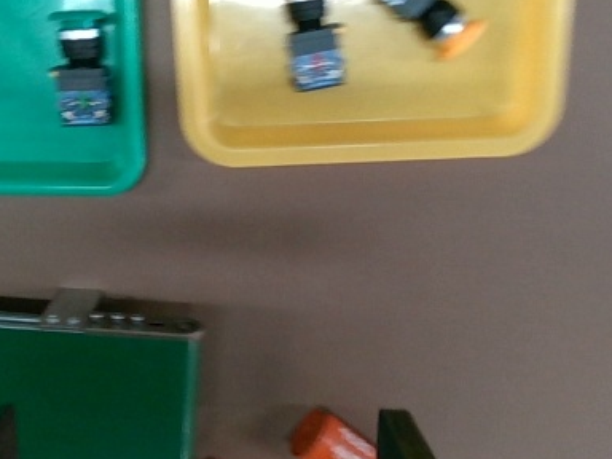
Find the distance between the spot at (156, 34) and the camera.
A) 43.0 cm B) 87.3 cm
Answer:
A
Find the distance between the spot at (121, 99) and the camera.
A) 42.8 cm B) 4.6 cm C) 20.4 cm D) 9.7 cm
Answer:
A
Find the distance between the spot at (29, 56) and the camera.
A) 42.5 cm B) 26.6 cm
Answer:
A
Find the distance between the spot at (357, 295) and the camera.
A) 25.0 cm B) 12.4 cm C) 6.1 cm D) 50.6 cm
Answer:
D
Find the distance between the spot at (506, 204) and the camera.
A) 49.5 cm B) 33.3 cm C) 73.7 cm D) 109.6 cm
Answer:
A
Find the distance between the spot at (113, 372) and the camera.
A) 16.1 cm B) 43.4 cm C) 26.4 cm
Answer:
B
